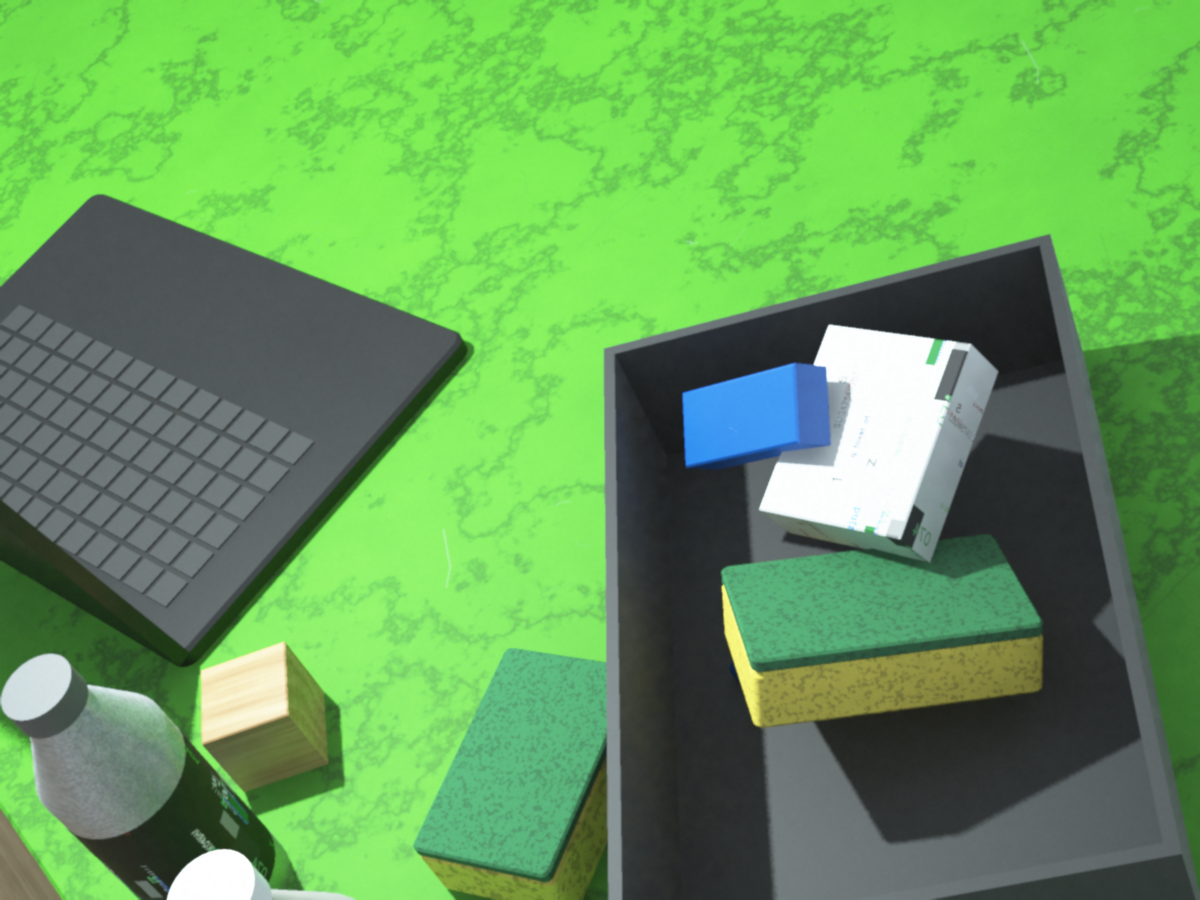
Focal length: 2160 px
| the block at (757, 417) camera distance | 889 mm. |
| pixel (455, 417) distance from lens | 1077 mm. |
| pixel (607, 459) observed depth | 916 mm. |
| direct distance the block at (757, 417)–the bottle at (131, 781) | 289 mm. |
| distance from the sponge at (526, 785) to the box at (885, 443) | 199 mm. |
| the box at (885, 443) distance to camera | 863 mm. |
